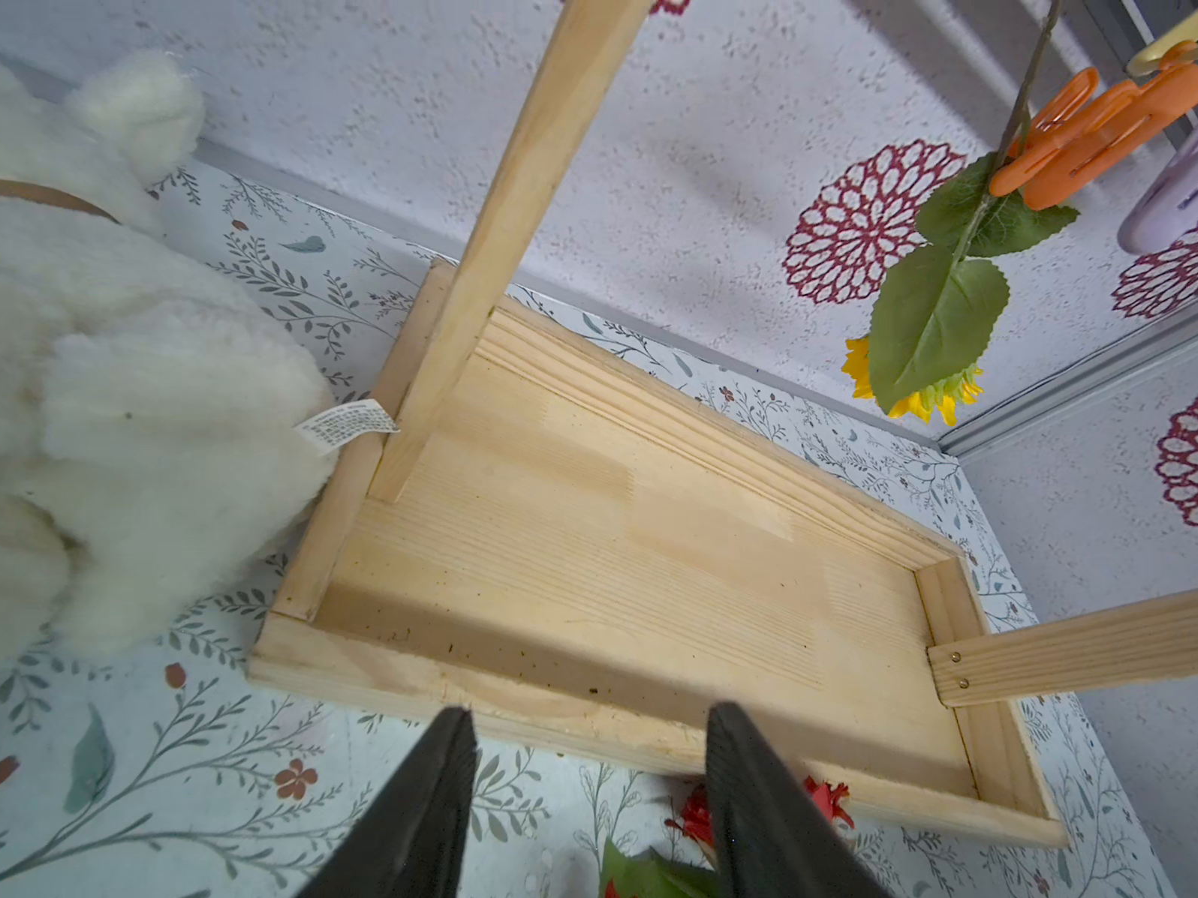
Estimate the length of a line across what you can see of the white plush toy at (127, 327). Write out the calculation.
True span ≈ 26.0 cm
Edge pixels: (127, 58), (127, 648)
Apparent span = 648 - 58 = 590 px
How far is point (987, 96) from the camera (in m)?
0.394
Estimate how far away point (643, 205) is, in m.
0.443
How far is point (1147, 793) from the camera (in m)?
0.578
